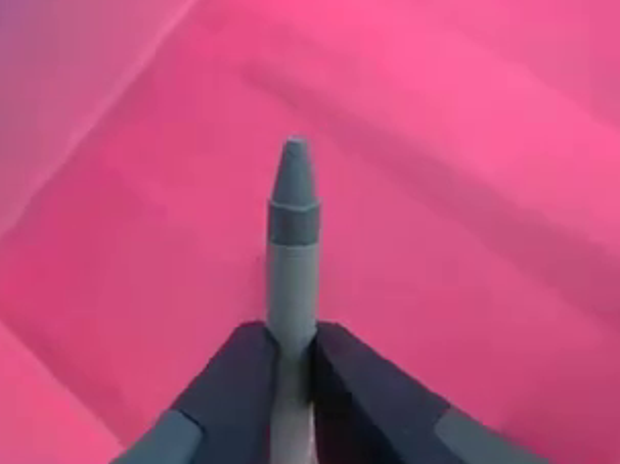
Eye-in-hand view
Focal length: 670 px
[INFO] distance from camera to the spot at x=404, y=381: 85 mm
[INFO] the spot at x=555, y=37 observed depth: 188 mm
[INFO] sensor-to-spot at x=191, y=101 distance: 196 mm
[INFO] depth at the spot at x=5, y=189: 187 mm
